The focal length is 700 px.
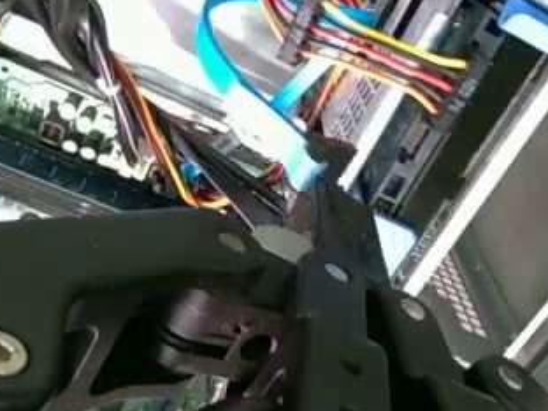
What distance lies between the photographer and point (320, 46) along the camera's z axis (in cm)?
20.2

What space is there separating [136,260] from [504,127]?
15.1 cm

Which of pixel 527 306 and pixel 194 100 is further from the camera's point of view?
pixel 194 100

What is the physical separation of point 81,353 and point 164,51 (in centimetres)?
27.7

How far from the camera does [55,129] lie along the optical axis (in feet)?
1.132

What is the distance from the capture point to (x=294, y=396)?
8.4 centimetres

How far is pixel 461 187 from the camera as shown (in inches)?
8.71

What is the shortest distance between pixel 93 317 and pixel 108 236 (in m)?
0.012

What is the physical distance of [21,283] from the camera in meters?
0.081

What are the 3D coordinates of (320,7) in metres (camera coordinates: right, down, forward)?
(0.013, -0.054, 0.199)

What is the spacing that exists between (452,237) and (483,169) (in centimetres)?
2.5

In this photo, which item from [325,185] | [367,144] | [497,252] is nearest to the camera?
[325,185]

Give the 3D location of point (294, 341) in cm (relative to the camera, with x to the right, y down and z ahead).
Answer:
(0.3, 1.9, 9.7)

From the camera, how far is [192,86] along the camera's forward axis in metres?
0.359

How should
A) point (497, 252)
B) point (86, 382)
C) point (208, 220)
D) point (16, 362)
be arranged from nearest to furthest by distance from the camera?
point (16, 362) → point (86, 382) → point (208, 220) → point (497, 252)

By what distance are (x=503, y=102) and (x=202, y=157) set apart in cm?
13.8

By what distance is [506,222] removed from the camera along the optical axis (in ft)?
1.028

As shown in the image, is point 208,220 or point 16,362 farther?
point 208,220

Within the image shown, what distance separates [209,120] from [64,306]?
0.288m

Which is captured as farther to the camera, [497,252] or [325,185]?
[497,252]

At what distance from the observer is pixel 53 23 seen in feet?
0.824

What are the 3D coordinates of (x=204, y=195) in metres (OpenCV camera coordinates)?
(-0.033, -0.004, 0.336)

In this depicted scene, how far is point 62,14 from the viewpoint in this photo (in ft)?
0.784
